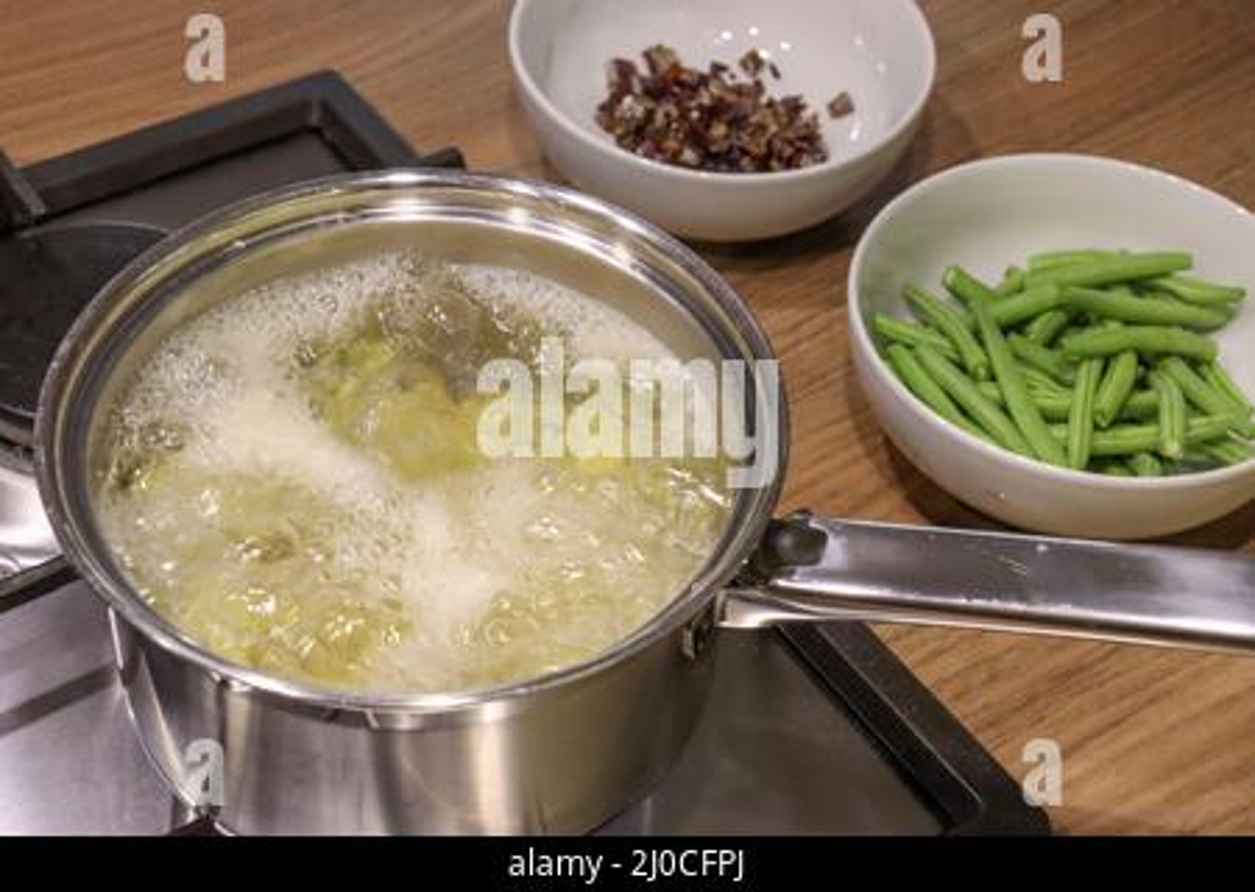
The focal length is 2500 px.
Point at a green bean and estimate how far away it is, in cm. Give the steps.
Pixel: (1147, 436)
Endpoints: (1055, 439), (1228, 427)
Span in the image = √((1228 - 1055)² + (439 - 427)²) = 173 px
True span ≈ 5.0 cm
Distance from the camera = focal length × true span / span in the image = 2500 × 5.0 / 173 = 72.3 cm
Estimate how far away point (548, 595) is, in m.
0.60
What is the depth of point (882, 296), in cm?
76.3
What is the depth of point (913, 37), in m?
0.83
